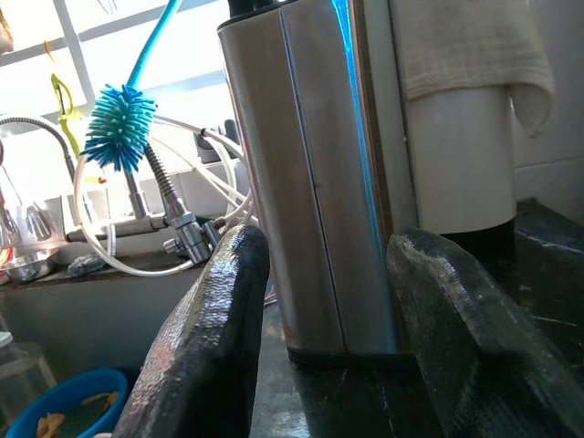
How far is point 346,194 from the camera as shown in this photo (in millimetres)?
213

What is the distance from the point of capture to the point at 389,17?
0.186m

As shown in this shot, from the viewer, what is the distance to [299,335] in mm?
257

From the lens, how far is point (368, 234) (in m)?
0.218

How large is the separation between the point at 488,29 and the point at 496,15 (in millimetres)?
14

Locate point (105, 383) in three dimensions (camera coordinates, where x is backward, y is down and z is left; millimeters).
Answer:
(-597, 278, 305)

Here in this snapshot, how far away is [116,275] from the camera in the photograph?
556 millimetres

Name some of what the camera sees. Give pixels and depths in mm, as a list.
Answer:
- steel knife block [319, 182]: 213 mm

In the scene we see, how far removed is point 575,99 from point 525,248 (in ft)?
0.789

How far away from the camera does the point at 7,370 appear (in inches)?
22.75

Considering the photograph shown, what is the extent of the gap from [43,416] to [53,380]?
7.1cm

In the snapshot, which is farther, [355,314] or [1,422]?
[1,422]

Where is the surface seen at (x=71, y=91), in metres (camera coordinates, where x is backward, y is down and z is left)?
(-0.575, -0.196, 0.347)

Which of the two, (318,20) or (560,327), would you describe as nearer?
(318,20)

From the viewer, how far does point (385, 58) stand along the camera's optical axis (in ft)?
0.629

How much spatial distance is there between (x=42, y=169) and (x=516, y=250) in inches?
28.63

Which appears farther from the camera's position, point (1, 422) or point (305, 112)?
point (1, 422)

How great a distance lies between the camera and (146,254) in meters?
0.583
